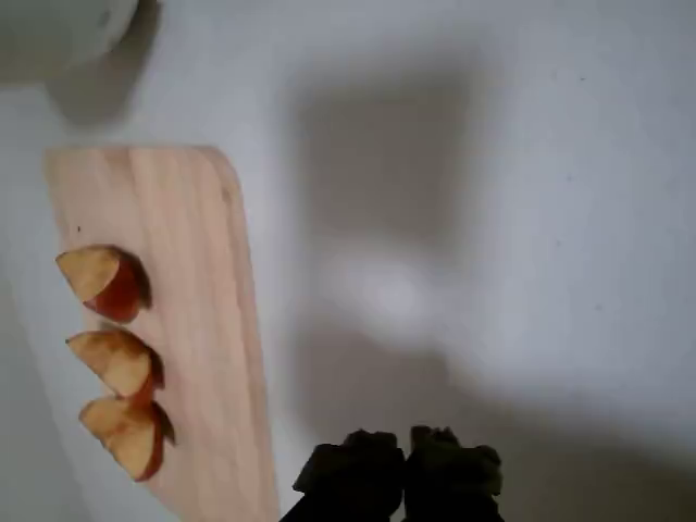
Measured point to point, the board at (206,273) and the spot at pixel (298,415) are 56 millimetres apart.
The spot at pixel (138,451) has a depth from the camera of 156 millimetres.
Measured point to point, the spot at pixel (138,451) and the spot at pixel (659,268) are 175 millimetres apart.
